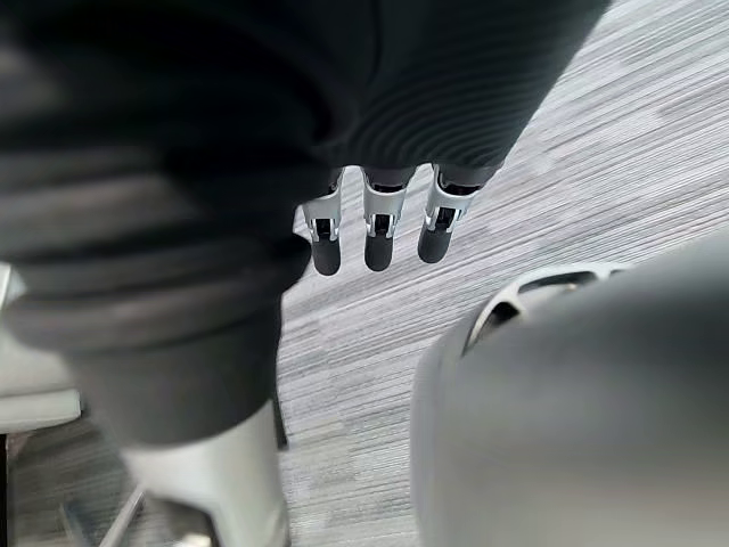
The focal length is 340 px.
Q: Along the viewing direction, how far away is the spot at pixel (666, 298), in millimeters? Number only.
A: 82
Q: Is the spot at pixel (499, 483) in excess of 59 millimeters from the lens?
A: yes
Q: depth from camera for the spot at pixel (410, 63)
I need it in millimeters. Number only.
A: 55
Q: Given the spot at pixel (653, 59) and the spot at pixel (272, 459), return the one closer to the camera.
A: spot at pixel (272, 459)
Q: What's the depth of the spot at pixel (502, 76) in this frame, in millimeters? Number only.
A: 63
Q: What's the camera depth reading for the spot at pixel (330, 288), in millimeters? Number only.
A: 669
